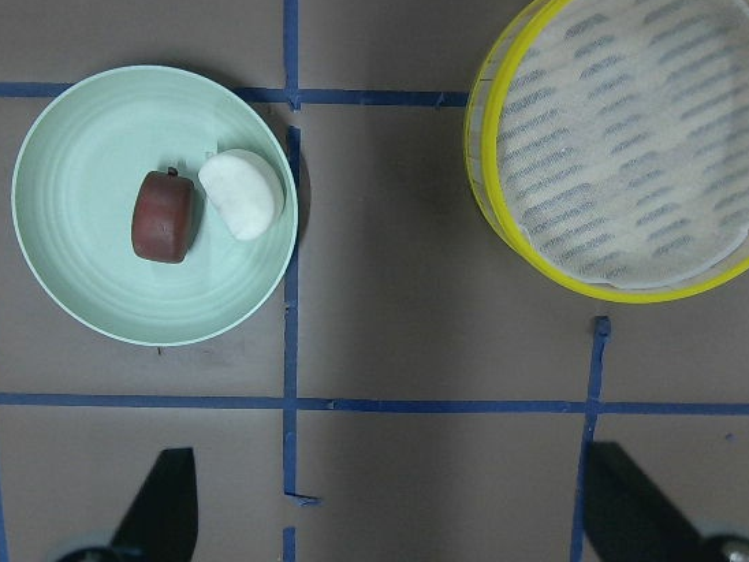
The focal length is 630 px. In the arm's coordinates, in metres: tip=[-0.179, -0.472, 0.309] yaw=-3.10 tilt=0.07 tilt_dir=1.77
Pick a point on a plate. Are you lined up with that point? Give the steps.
Plate: pixel (127, 123)
Where the gripper would land: (350, 237)
Error right in the image ≈ -0.158 m
Error up in the image ≈ 0.087 m
Image right, in the arm's axes = (cos(yaw), sin(yaw)) = (cos(-3.10), sin(-3.10)) = (-0.999, -0.042)
Image up, in the arm's axes = (-sin(yaw), cos(yaw)) = (0.042, -0.999)
Move = error right · image right + error up · image up = -0.158 · (-0.999, -0.042) + 0.087 · (0.042, -0.999) = (0.161, -0.080) m
Target = tip + move = (-0.179, -0.472) + (0.161, -0.080) = (-0.018, -0.552) m
Length of the move = √(0.161² + (-0.080)²) = 0.180 m
Lined up (within 0.02 m)? 0.180 ≥ 0.02, so no
